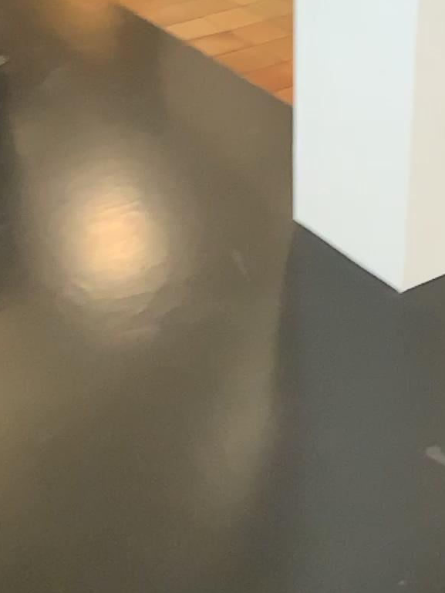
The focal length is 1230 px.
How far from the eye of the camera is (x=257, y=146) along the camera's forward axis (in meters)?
4.95

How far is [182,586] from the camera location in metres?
3.09

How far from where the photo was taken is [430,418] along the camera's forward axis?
358 centimetres

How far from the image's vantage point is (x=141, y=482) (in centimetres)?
340

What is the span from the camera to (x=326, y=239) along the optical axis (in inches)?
172

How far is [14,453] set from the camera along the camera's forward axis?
3508mm

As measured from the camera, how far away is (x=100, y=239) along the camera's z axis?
4442 mm

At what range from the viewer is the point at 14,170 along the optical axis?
191 inches

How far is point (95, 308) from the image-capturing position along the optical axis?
410cm
